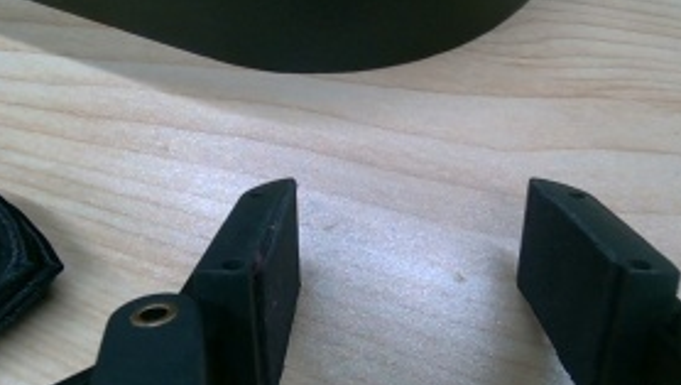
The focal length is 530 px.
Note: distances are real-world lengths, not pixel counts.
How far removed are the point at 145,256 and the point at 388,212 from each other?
0.05 metres

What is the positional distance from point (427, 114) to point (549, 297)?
0.201 feet

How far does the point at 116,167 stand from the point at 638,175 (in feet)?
0.40

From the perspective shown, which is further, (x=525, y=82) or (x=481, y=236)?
(x=525, y=82)

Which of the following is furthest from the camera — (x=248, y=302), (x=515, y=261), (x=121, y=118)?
(x=121, y=118)

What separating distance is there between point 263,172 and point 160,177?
0.078ft

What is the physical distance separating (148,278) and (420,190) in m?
0.06

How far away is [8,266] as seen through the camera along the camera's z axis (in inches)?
3.95

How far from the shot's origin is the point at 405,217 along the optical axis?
0.383ft

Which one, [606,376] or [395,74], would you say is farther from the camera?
[395,74]

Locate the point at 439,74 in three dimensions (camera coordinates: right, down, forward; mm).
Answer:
(26, -30, 137)

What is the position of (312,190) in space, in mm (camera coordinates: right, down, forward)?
(-6, 0, 122)

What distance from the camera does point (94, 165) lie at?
5.03 inches

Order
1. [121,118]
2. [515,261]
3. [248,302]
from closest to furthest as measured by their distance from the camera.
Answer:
1. [248,302]
2. [515,261]
3. [121,118]

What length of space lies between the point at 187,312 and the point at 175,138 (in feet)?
0.25

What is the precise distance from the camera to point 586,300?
0.07 meters

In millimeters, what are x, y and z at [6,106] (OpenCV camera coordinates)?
(-84, -22, 138)

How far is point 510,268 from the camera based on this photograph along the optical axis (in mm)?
110

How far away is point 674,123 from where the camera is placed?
4.98 inches

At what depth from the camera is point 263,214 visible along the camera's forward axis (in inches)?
3.25

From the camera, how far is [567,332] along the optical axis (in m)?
0.08

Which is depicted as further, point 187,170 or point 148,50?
point 148,50

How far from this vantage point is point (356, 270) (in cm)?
11.1
